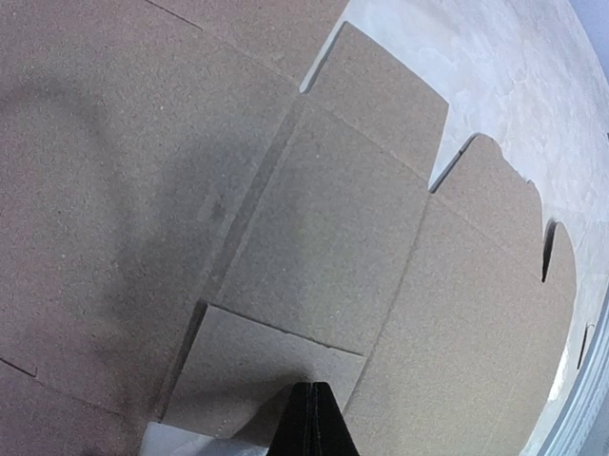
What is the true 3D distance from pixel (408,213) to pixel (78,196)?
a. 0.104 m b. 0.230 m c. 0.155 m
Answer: a
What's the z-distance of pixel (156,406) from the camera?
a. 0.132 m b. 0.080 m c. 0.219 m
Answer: b
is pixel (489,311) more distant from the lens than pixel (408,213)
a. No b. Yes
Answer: b
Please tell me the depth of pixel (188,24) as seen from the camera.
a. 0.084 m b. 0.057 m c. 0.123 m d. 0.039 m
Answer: a
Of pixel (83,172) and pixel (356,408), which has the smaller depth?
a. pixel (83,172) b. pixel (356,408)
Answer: a
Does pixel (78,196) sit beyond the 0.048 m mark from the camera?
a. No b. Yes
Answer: b
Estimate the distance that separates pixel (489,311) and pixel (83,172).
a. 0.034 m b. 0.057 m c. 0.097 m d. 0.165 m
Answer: d
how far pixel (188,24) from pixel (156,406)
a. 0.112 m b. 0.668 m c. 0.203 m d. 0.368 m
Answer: a
